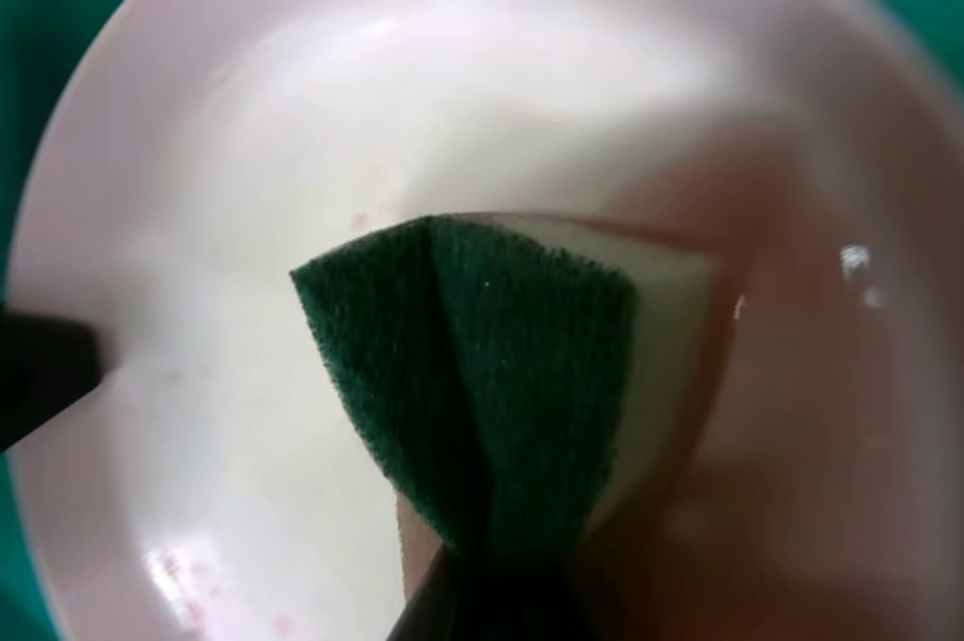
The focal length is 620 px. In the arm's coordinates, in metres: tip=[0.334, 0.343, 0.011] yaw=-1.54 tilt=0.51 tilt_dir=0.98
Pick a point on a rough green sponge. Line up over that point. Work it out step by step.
Rough green sponge: at (443, 382)
Spot straight below the gripper: (529, 524)
Gap right in the picture ≈ 0.000 m
Gap up in the picture ≈ 0.032 m
Picture right, in the arm's axes = (cos(yaw), sin(yaw)) = (cos(-1.54), sin(-1.54)) = (0.031, -1.000)
Picture up, in the arm's axes = (-sin(yaw), cos(yaw)) = (1.000, 0.031)
Move = gap right × picture right + gap up × picture up = 0.000 × (0.031, -1.000) + 0.032 × (1.000, 0.031) = (0.032, 0.001) m
Target = tip + move = (0.334, 0.343) + (0.032, 0.001) = (0.366, 0.344) m
Length of the move = √(0.032² + 0.001²) = 0.032 m
Lined up before the move (within 0.02 m)? 0.032 ≥ 0.02, so no
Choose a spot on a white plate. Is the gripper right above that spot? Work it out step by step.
White plate: at (274, 124)
Spot straight below the gripper: (529, 524)
Gap right in the picture ≈ -0.053 m
Gap up in the picture ≈ 0.073 m
Picture right, in the arm's axes = (cos(yaw), sin(yaw)) = (cos(-1.54), sin(-1.54)) = (0.031, -1.000)
Picture up, in the arm's axes = (-sin(yaw), cos(yaw)) = (1.000, 0.031)
Move = gap right × picture right + gap up × picture up = -0.053 × (0.031, -1.000) + 0.073 × (1.000, 0.031) = (0.071, 0.055) m
Target = tip + move = (0.334, 0.343) + (0.071, 0.055) = (0.405, 0.398) m
Length of the move = √(0.071² + 0.055²) = 0.090 m
Lined up (within 0.02 m)? 0.090 ≥ 0.02, so no
